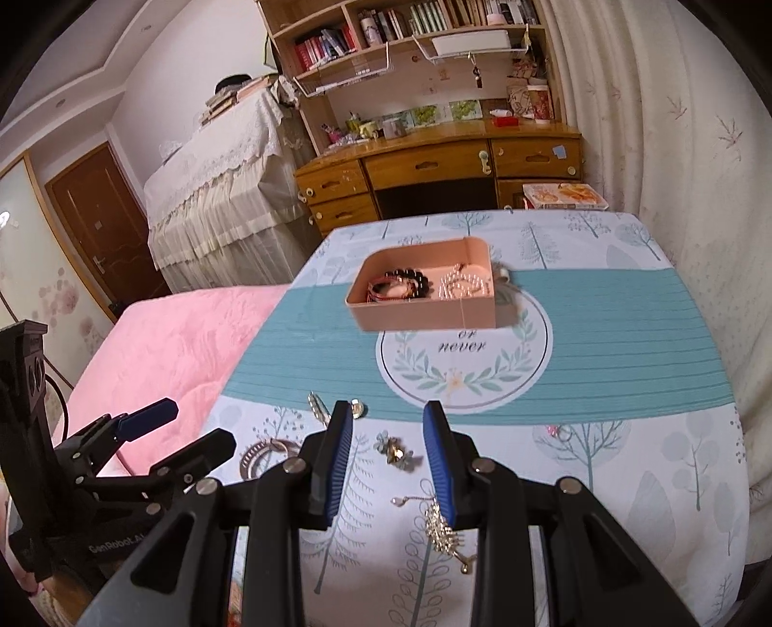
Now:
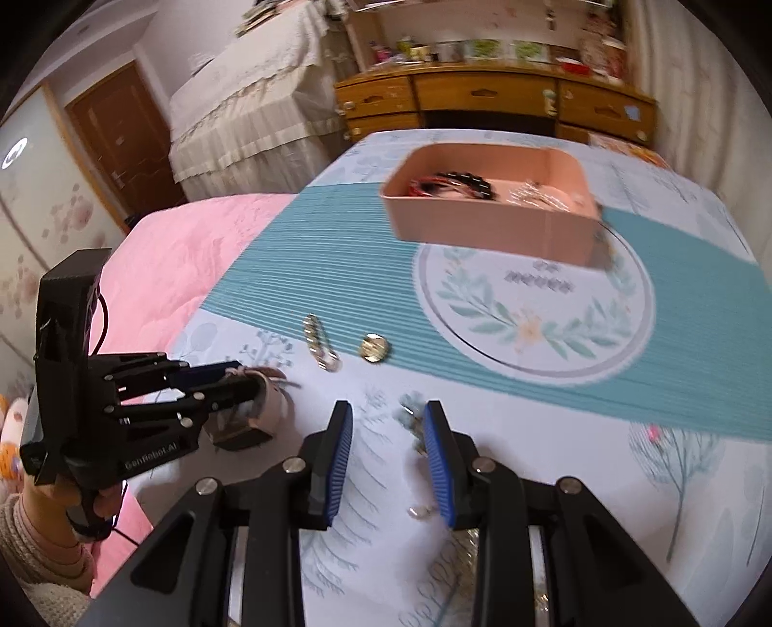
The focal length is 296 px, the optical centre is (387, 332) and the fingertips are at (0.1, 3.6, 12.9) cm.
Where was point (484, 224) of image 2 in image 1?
[420, 314]
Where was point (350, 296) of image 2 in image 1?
[335, 377]
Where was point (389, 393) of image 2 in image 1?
[369, 435]
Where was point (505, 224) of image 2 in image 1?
[434, 312]
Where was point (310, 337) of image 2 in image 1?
[313, 408]
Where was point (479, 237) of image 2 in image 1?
[418, 323]
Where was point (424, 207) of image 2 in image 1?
[377, 310]
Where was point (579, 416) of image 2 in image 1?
[492, 429]
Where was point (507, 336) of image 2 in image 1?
[440, 388]
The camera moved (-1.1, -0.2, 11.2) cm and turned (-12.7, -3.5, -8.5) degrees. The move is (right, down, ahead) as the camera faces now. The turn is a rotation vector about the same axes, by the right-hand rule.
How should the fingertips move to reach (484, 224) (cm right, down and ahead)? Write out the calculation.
In image 1: (420, 314)
Lens distortion: too large to triangulate
Depth ≈ 20.6 cm
Right of the camera ≈ 7.4 cm
Down from the camera ≈ -8.3 cm
From the fingertips = (right, down, depth) - fingertips = (7.4, -8.3, 20.6) - (0.1, 3.6, 12.9) = (7.3, -11.9, 7.7) cm
Would closing now pinch that exact spot? no
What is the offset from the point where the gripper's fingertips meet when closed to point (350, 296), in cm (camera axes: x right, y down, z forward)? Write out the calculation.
In image 1: (335, 377)
Lens distortion: small
Without the rotation = (335, 377) rotated by (12.7, 3.5, 8.5) degrees = (353, 304)
Shift in y = 304 - 296 = 8 px, too small to triangulate
Depth ≈ 23.3 cm
Right of the camera = (x - centre x) · depth / focal length = (350 - 387) · 23.3 / 296 = -2.9 cm
Down from the camera = (y - centre y) · depth / focal length = (296 - 332) · 23.3 / 296 = -2.8 cm
From the fingertips = (right, down, depth) - fingertips = (-2.9, -2.8, 23.3) - (0.1, 3.6, 12.9) = (-3.0, -6.4, 10.4) cm
Would closing now pinch that exact spot? no
